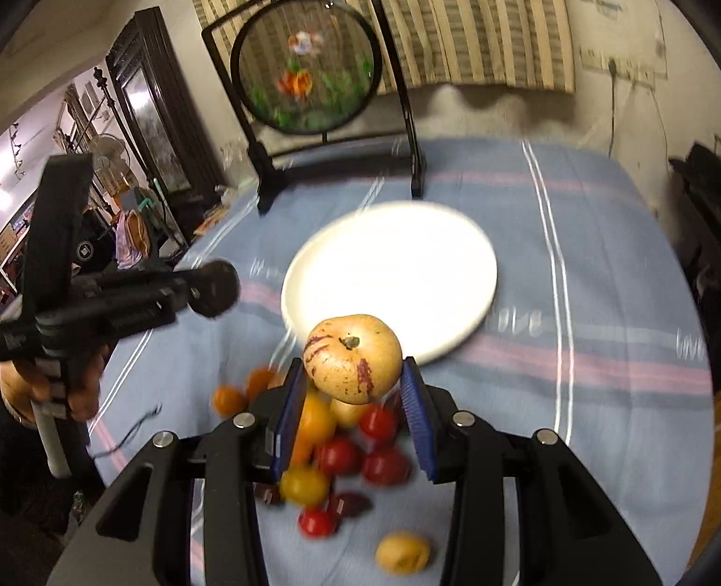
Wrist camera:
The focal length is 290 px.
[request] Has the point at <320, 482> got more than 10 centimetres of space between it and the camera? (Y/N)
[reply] Y
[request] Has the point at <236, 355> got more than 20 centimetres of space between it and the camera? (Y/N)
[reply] Y
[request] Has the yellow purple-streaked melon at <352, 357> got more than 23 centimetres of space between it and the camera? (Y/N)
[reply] N
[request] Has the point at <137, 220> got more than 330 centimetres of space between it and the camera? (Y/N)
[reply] N
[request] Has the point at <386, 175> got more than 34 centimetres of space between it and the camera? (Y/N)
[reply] Y
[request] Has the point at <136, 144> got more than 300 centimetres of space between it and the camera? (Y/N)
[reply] N
